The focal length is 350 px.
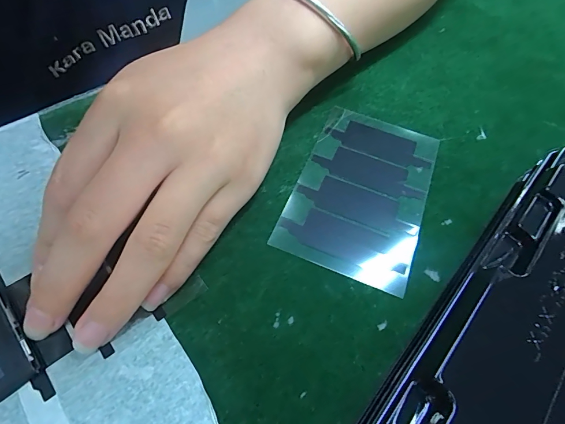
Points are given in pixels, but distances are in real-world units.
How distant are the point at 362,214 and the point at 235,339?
79 mm

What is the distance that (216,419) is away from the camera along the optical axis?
11.8cm

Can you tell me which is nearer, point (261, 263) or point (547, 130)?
point (261, 263)

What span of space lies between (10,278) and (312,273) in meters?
0.121

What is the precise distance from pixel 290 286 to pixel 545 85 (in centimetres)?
21.4

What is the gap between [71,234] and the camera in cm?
11.4

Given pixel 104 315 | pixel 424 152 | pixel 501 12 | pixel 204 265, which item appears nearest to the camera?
pixel 104 315

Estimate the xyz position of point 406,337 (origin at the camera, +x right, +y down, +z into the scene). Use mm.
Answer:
(48, 48, 135)

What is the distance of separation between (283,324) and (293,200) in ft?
0.189

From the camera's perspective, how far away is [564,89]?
0.712 feet

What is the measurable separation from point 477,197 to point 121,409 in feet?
0.569

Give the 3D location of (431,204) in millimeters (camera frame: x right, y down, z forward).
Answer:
(73, -4, 171)

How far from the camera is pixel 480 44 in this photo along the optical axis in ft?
0.779

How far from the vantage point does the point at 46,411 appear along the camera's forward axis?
0.117m

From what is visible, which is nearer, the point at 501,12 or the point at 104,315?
the point at 104,315

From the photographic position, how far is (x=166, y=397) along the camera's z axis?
12.1 cm

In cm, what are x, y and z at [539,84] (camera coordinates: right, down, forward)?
(16.4, -8.1, 22.3)

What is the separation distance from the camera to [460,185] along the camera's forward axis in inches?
6.96

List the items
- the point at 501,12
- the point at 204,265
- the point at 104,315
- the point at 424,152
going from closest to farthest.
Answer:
1. the point at 104,315
2. the point at 204,265
3. the point at 424,152
4. the point at 501,12

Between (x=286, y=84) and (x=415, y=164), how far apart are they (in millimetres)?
77

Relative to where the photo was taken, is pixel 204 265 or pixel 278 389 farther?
pixel 204 265

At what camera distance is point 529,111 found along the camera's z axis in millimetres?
202

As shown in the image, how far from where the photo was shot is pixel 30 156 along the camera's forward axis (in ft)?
0.555
